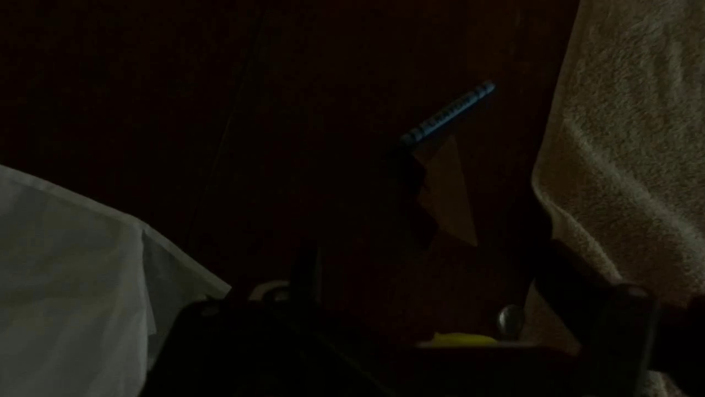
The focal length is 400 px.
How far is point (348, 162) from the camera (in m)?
0.229
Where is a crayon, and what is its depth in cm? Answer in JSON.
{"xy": [449, 113], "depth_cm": 24.3}
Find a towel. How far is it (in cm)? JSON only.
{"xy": [633, 110], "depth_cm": 27.4}
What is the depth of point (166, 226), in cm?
20.3
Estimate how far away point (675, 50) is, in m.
0.291
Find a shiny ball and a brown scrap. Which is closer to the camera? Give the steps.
Shiny ball: at (510, 321), depth ≈ 24.6 cm
Brown scrap: at (449, 192), depth ≈ 21.5 cm
Depths: 21.5 < 24.6
Closer: brown scrap
